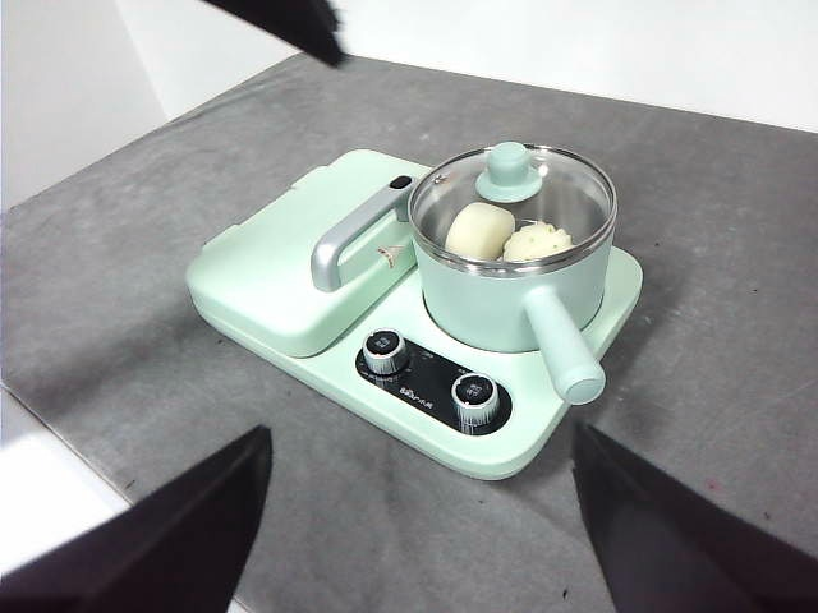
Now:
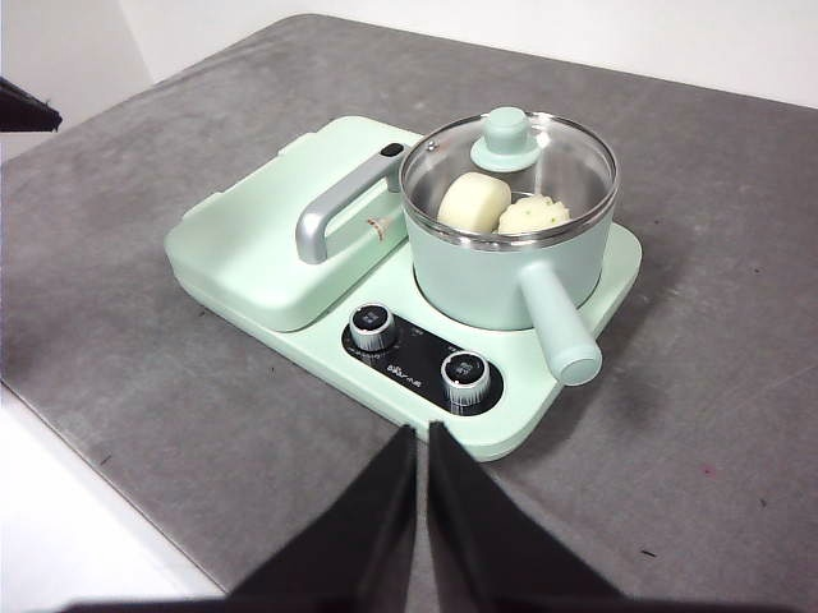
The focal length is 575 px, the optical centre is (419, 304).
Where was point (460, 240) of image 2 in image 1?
[467, 268]
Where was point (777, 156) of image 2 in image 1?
[773, 179]
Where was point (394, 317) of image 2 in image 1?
[405, 341]
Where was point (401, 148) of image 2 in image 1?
[409, 181]
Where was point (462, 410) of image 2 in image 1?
[472, 430]
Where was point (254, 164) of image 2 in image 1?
[268, 196]
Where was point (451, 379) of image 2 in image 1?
[462, 400]
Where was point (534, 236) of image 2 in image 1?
[538, 263]
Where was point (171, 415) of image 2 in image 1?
[192, 440]
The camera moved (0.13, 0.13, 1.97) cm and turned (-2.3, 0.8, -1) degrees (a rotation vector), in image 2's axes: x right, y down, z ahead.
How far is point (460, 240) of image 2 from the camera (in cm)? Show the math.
In image 1: (467, 268)
Lens distortion: small
Without the rotation = (467, 268) rotated by (2.3, -0.8, 1) degrees = (460, 246)
Disparity in y = 246 − 240 = 6 px, too small to triangulate
Depth by eye ≈ 38.0 cm
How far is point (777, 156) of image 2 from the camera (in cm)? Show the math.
In image 1: (773, 179)
Lens distortion: small
Without the rotation = (773, 179) rotated by (2.3, -0.8, 1) degrees = (768, 162)
Disparity in x = 768 − 777 = -9 px, too small to triangulate
Depth by eye ≈ 63.0 cm
